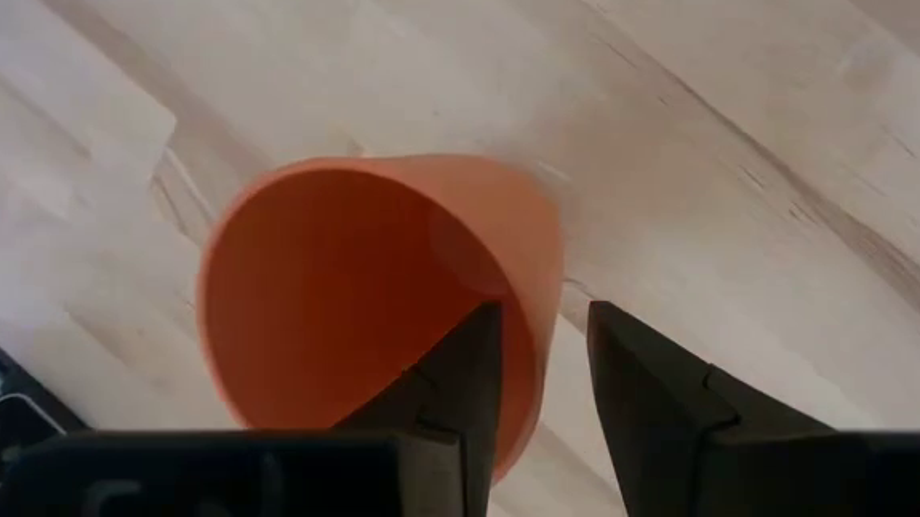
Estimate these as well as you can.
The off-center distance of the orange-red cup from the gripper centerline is 5.4 centimeters to the left.
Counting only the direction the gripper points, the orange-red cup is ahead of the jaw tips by 5.5 centimeters.
